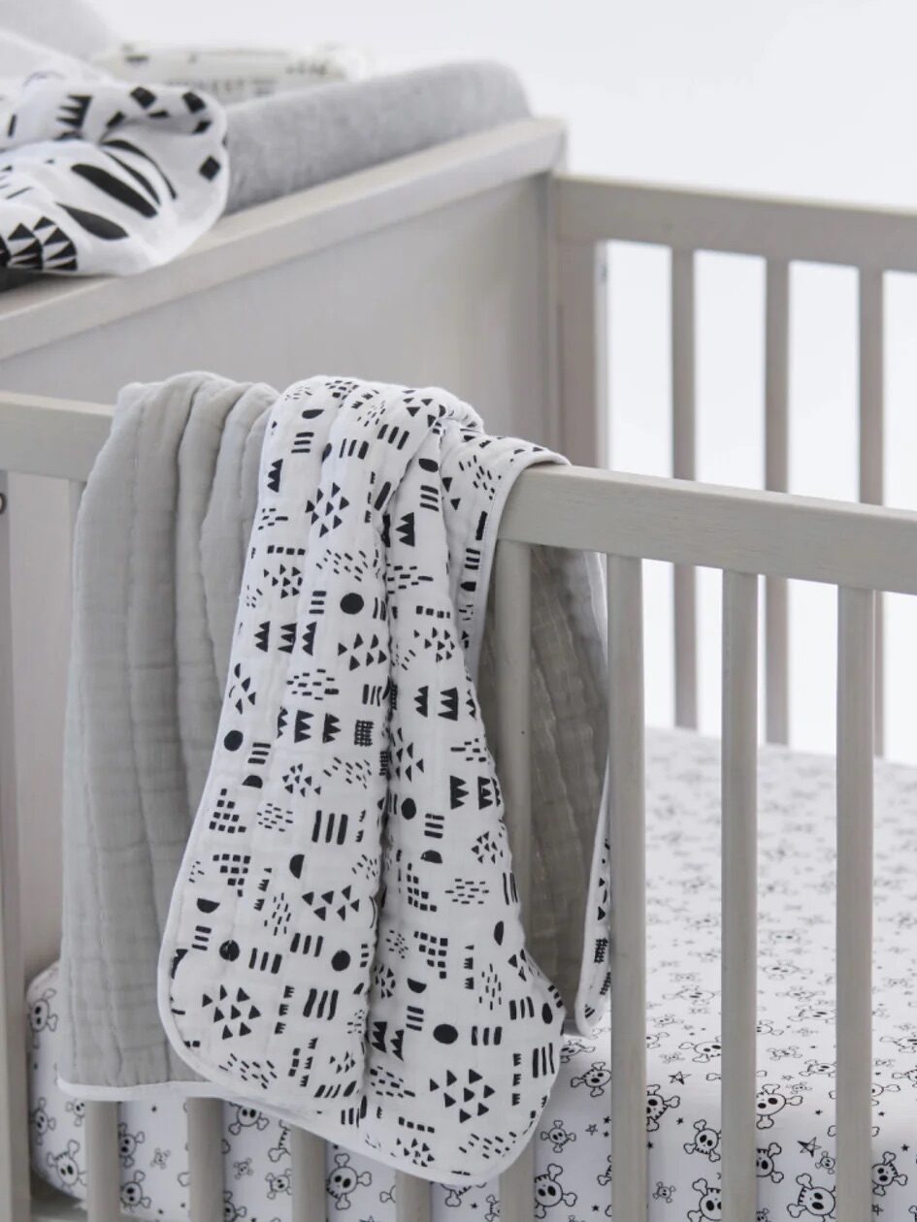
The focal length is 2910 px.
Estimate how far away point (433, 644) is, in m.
1.82
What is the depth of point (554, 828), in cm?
192.1
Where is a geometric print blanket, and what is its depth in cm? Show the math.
Position in the image: (367, 805)
Opposite edges: (361, 384), (379, 1160)
Size in pixels = √((379 - 361)² + (1160 - 384)²) = 776 px
Physical size ≈ 49.0 cm
Distance from the camera = focal length × physical size / size in pixels = 2910 × 49.0 / 776 = 183.8 cm
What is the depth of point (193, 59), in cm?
278.1
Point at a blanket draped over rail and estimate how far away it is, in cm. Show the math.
Position in the image: (177, 710)
Opposite edges: (262, 386), (360, 1138)
Size in pixels = √((360 - 262)² + (1138 - 386)²) = 758 px
Physical size ≈ 50.0 cm
Distance from the camera = focal length × physical size / size in pixels = 2910 × 50.0 / 758 = 192.0 cm
